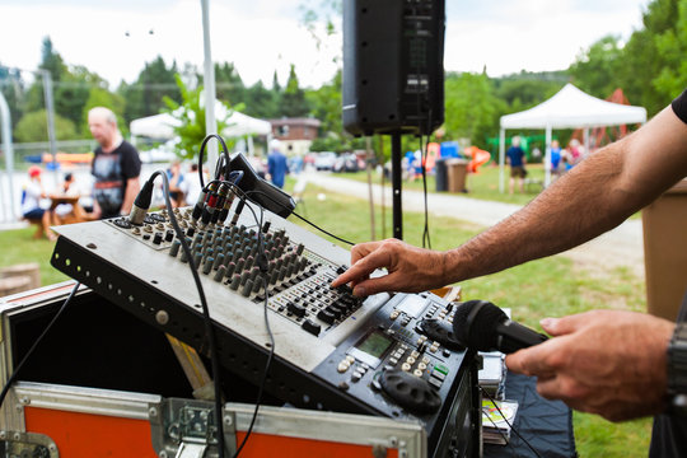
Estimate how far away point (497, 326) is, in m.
0.995
